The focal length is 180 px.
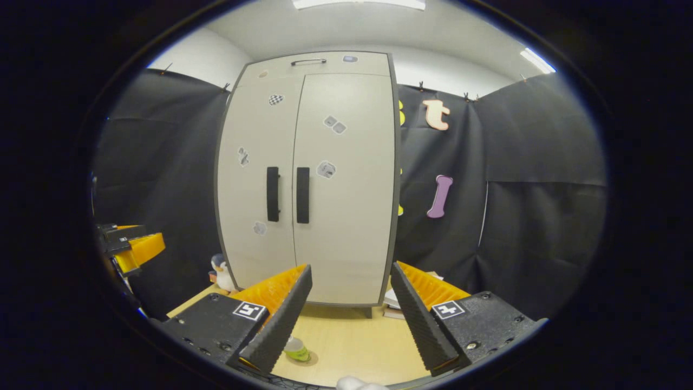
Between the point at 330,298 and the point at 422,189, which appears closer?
the point at 330,298

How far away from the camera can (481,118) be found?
0.78 m

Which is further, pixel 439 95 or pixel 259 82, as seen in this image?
pixel 439 95

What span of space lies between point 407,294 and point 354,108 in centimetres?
43.2

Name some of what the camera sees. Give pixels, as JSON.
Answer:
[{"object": "small green bottle", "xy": [296, 349]}]

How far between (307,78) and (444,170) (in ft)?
2.93

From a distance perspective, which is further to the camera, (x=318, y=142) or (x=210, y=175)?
(x=210, y=175)

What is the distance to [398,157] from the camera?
395mm

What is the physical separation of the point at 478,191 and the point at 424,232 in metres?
0.47

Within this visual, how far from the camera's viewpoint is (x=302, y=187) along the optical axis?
0.38m

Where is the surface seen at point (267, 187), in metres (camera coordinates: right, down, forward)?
(-0.193, -0.031, 0.388)

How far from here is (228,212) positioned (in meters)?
0.41

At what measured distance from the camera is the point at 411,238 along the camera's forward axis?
96.9 centimetres

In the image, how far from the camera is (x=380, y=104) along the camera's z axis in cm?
37.4

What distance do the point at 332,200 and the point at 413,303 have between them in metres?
0.34

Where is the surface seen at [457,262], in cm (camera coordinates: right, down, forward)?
(76.7, 50.2, 93.5)

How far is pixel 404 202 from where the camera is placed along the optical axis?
934 mm

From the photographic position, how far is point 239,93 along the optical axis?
0.36m
